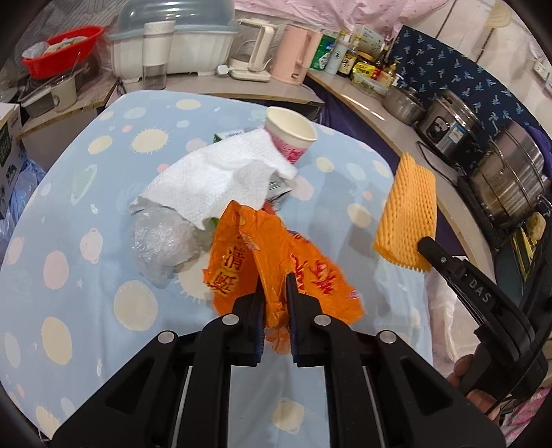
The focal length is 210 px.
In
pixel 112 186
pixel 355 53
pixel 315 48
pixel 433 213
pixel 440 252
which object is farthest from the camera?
pixel 355 53

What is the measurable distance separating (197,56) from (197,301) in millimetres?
651

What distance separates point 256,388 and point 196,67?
75.9 centimetres

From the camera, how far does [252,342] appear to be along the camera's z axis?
0.223 ft

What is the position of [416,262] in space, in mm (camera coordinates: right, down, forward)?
(136, 38, 173)

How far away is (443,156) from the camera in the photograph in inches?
24.46

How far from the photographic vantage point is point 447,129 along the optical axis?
0.54 metres

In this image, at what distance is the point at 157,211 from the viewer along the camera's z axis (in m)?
0.17

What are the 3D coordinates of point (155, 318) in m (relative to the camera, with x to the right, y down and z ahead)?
(-0.115, 0.090, 0.162)

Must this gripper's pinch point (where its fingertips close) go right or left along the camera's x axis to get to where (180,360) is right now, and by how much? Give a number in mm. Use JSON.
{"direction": "left", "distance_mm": 35}

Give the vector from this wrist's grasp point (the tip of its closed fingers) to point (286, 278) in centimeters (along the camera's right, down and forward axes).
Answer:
(0.5, -0.6, -2.4)

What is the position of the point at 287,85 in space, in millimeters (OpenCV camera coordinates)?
(41, -507, 659)

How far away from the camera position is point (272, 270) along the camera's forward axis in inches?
4.19

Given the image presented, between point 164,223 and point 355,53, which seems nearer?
point 164,223

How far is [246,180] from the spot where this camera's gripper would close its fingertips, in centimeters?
10.9

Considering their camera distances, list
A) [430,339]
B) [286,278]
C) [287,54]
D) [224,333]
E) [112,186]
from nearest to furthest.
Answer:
[224,333]
[286,278]
[112,186]
[430,339]
[287,54]

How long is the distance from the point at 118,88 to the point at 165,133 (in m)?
0.39

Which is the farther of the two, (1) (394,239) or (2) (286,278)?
(1) (394,239)

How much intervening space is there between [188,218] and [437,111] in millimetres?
898

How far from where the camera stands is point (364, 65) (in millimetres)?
760

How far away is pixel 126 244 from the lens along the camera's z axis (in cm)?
18.8

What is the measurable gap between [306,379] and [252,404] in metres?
0.06

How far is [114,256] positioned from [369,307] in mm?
309

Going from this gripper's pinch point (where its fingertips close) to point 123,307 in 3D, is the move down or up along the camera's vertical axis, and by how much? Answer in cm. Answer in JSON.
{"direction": "down", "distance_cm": 4.7}

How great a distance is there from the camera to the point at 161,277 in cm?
16.4

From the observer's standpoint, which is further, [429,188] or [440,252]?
[429,188]

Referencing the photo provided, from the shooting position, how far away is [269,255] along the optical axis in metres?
0.11
